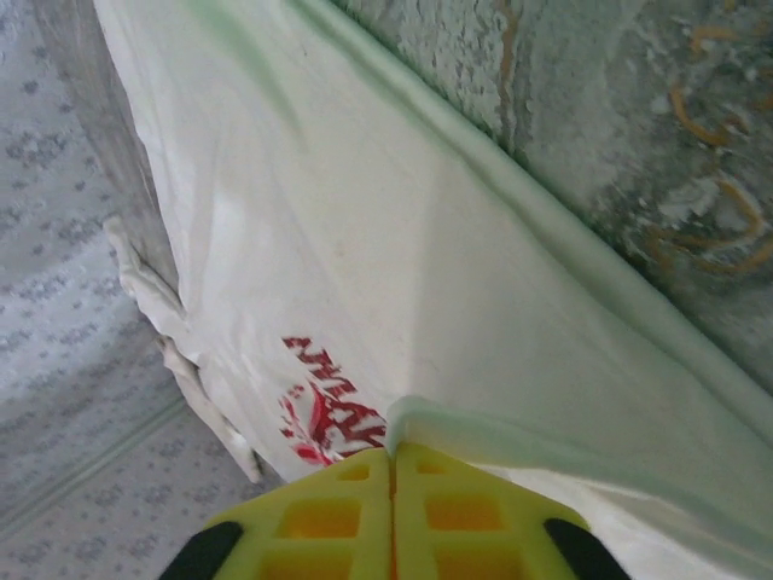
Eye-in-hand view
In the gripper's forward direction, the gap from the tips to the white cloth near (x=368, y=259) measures 104 mm.
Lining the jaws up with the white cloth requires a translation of 8 mm left and 4 mm up.
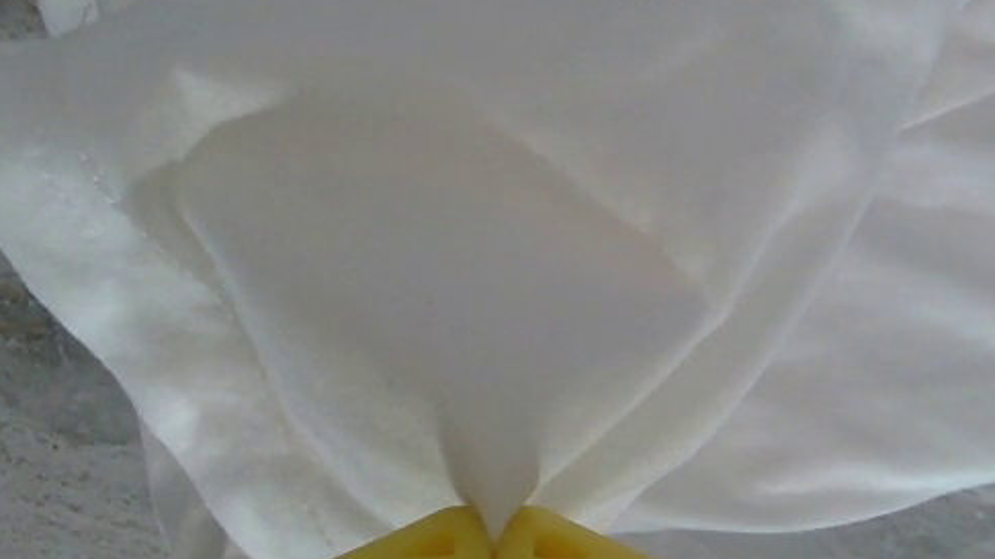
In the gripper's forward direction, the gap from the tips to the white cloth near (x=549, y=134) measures 81 mm.
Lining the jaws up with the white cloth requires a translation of 11 mm right and 26 mm up.
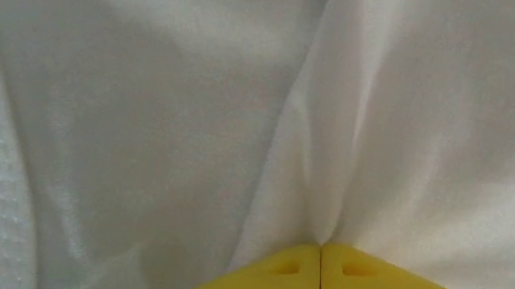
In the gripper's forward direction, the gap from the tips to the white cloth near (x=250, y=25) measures 15 mm.
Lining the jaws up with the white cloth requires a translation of 13 mm left and 45 mm up.
